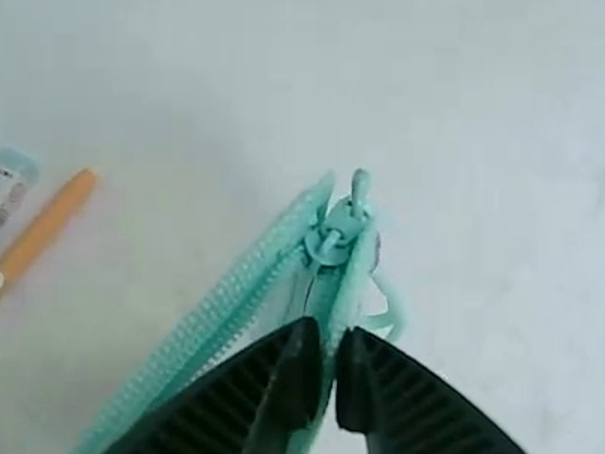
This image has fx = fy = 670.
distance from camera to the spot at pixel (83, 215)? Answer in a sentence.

I'd say 31.5 cm.

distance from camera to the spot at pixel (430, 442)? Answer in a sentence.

I'd say 9.8 cm.

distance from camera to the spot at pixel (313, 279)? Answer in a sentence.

I'd say 15.7 cm.

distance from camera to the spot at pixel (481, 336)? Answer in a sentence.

I'd say 31.8 cm.

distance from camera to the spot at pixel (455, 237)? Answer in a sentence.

I'd say 32.6 cm.

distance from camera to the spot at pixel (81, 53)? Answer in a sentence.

I'd say 33.0 cm.

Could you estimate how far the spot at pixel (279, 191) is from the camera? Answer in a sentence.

I'd estimate 32.4 cm.

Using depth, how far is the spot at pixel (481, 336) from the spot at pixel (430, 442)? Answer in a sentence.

It's about 23.1 cm.

